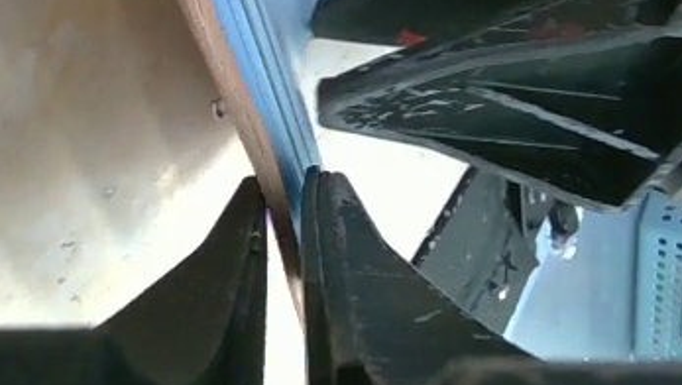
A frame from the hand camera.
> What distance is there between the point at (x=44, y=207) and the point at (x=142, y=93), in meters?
0.033 meters
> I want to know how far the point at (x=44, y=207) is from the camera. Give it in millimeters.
Roughly 163 millimeters from the viewpoint.
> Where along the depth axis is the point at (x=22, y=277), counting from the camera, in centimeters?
Roughly 16.2 centimeters.
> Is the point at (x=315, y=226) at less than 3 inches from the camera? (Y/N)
N
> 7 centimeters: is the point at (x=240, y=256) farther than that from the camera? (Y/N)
Y
